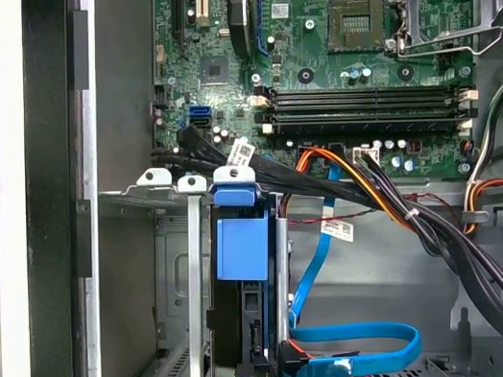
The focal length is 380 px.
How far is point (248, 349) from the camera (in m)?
0.168
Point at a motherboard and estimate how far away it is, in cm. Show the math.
Pixel: (282, 76)
Edge pixels: (155, 89), (473, 89)
Apparent span = 473 - 155 = 318 px
True span ≈ 24.0 cm
Depth = focal length * true span / apparent span = 380 * 24.0 / 318 = 28.7 cm
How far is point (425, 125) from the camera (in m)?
0.270
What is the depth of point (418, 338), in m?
0.167
